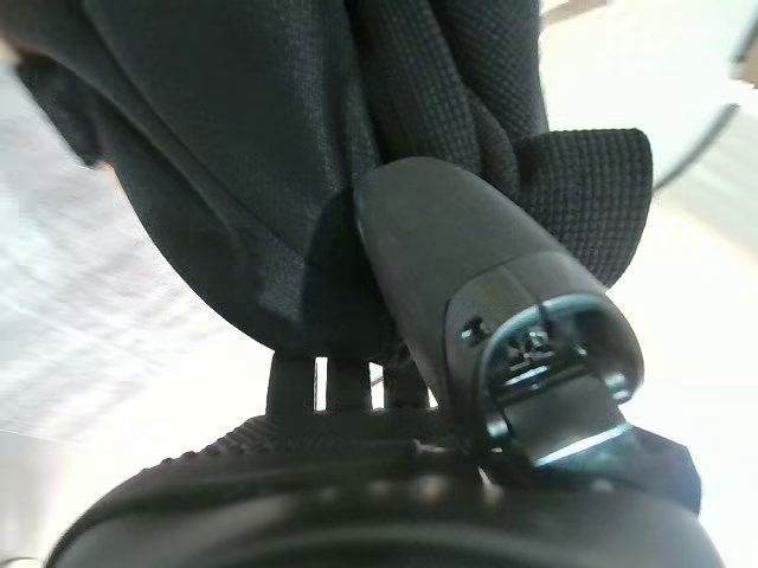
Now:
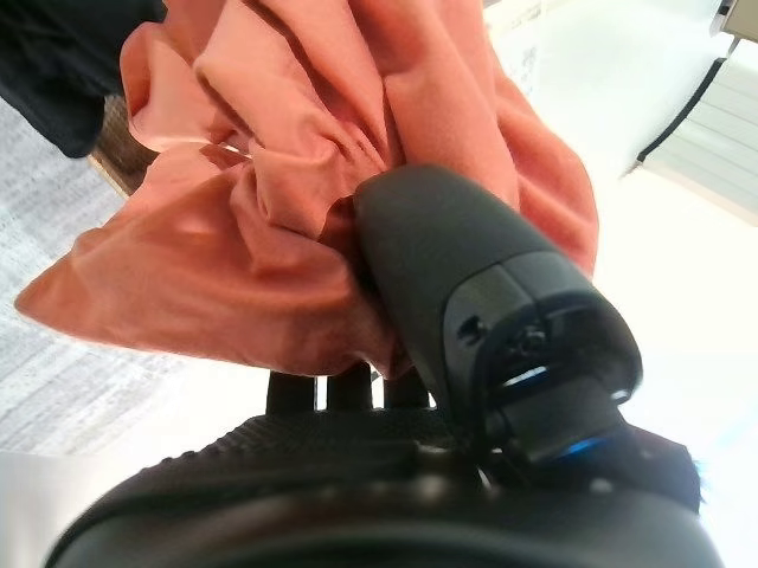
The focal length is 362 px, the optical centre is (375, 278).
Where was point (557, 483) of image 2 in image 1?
on the gripper
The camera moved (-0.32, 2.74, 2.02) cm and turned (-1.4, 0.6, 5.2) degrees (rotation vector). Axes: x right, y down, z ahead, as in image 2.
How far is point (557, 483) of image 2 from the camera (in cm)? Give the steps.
Same point in image 1: it moves with the camera, so can't triangulate
Depth ≈ 4.8 cm
